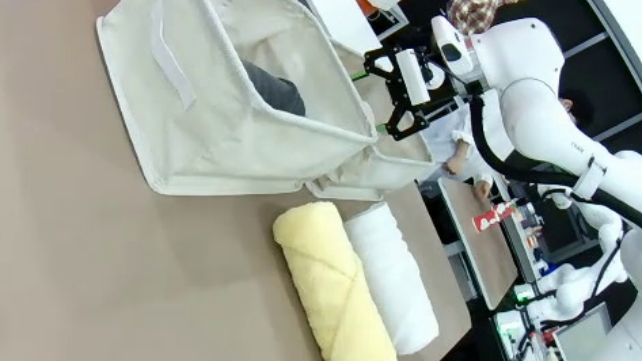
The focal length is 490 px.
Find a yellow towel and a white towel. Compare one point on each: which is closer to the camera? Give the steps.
Yellow towel: pixel (357, 350), depth ≈ 50.9 cm
White towel: pixel (391, 269), depth ≈ 65.5 cm
Compare the depths: 50.9 < 65.5
Answer: yellow towel
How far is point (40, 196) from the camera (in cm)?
35.2
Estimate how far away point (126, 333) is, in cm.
36.6
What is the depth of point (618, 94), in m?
3.42
